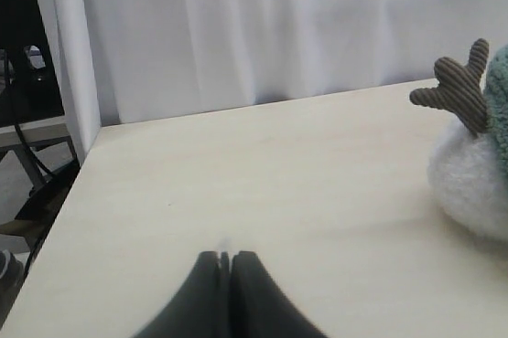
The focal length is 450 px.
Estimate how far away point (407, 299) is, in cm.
33.4
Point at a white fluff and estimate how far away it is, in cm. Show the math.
Pixel: (467, 182)
Opposite edges: (449, 125), (485, 236)
Size in pixels = √((485 - 449)² + (236 - 125)²) = 117 px
Real size ≈ 9.3 cm
Depth = focal length · real size / size in pixels = 450 · 9.3 / 117 = 35.8 cm
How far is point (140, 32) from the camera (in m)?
0.620
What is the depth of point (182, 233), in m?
0.441
